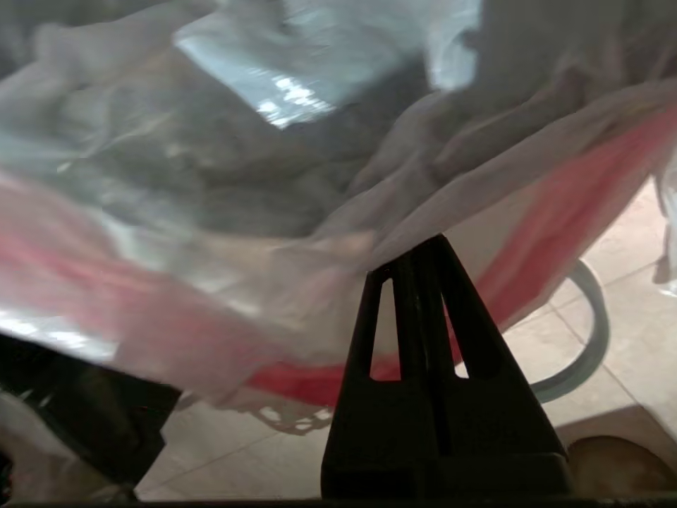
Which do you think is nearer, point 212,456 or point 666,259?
point 666,259

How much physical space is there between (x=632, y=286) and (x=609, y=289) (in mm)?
20

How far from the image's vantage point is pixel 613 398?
50.1 centimetres

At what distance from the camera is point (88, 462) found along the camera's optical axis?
0.39 m

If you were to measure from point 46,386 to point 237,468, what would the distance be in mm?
594

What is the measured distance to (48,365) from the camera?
350mm

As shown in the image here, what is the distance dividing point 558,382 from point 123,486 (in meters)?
0.46

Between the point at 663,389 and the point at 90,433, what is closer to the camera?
the point at 90,433

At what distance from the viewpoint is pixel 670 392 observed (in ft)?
1.55

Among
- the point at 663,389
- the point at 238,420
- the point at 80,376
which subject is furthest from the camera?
the point at 238,420

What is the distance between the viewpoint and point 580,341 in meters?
0.46

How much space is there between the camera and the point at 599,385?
19.47 inches

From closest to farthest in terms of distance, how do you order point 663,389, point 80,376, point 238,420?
point 80,376
point 663,389
point 238,420

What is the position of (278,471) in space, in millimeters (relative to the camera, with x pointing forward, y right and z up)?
(818, -106, -386)

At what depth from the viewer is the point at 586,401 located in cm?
51.5

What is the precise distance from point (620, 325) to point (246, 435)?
1.963 ft

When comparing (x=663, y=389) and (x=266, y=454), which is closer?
(x=663, y=389)

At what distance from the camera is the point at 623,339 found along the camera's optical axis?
1.469ft

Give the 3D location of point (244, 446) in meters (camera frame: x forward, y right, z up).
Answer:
(0.802, -0.161, -0.332)

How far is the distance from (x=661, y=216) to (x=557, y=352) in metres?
0.19

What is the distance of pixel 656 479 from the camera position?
1.624 feet

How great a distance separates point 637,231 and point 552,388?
224 millimetres

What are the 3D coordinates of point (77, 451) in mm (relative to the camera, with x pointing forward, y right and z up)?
(372, -204, -154)
